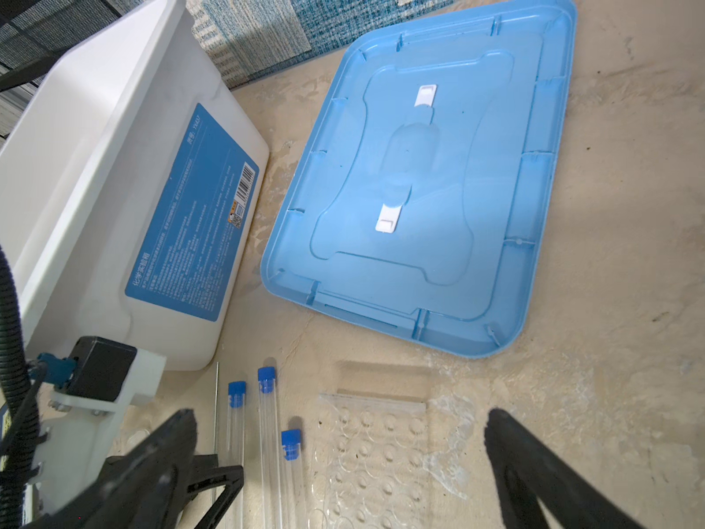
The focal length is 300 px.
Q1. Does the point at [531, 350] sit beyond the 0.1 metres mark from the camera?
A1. Yes.

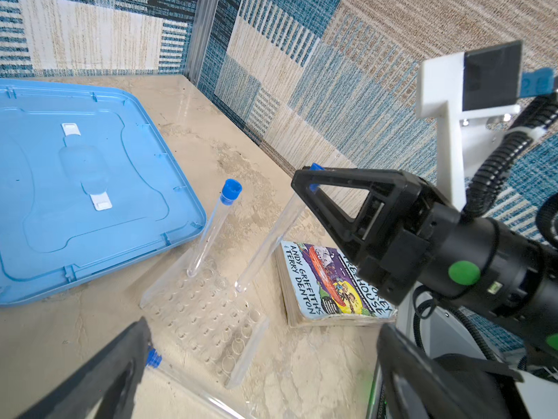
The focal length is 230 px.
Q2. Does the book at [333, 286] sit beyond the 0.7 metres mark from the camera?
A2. No.

